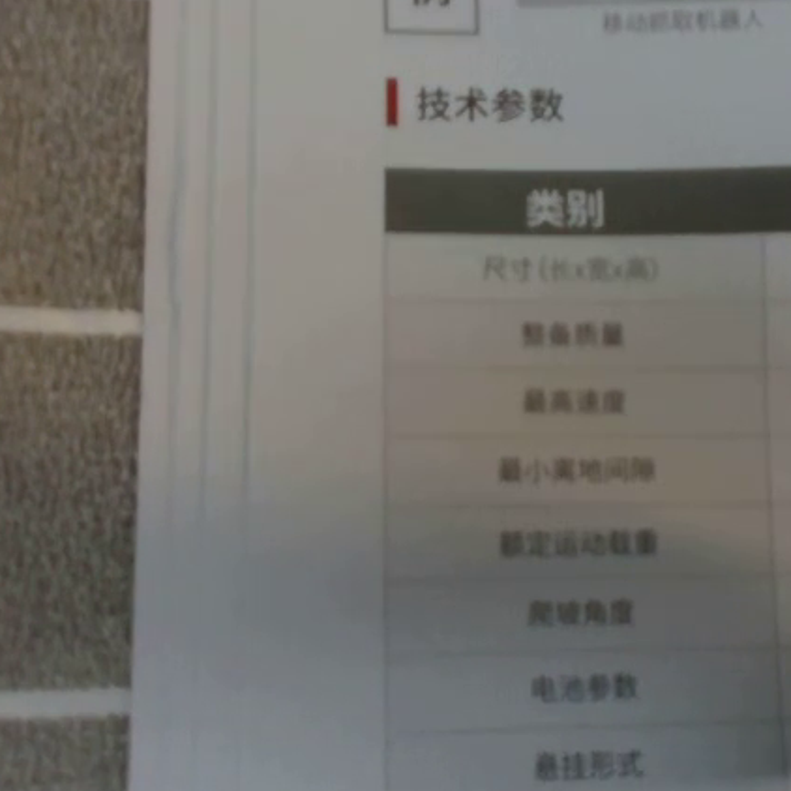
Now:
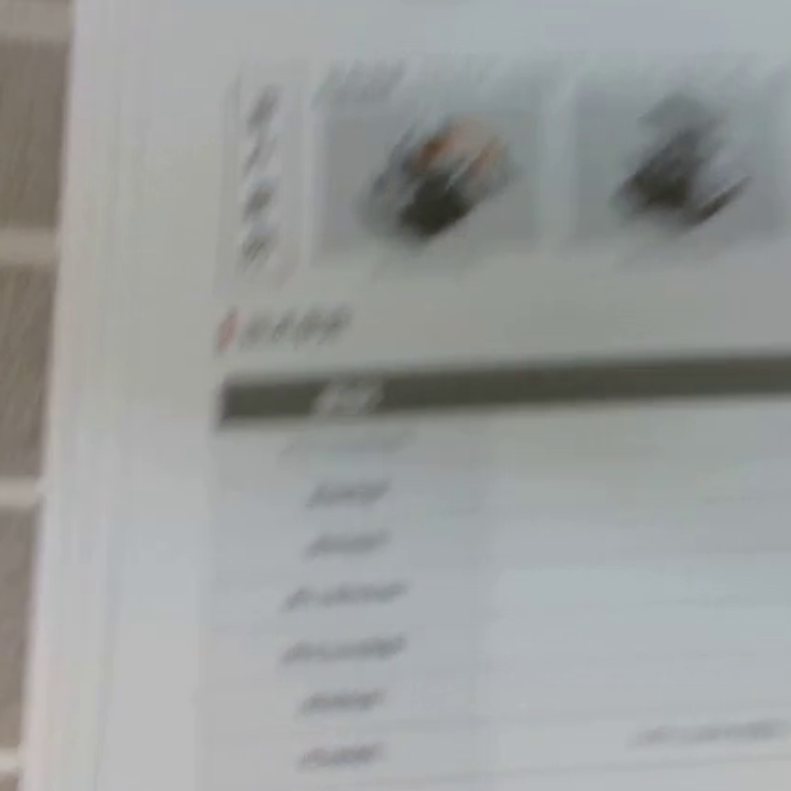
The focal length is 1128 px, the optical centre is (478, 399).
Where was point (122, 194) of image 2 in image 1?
out of view
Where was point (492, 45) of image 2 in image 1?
out of view
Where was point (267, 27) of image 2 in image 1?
out of view
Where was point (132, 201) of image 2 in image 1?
out of view
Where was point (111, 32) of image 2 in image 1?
out of view
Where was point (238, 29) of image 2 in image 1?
out of view
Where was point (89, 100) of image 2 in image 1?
out of view
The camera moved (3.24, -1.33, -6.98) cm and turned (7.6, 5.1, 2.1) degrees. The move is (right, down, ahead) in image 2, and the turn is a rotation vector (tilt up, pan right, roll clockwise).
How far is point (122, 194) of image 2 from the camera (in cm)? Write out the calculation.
Same point in image 1: out of view, so can't triangulate
Estimated depth ≈ 22.2 cm
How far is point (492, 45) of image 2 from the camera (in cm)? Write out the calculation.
Same point in image 1: out of view, so can't triangulate
Estimated depth ≈ 23.3 cm
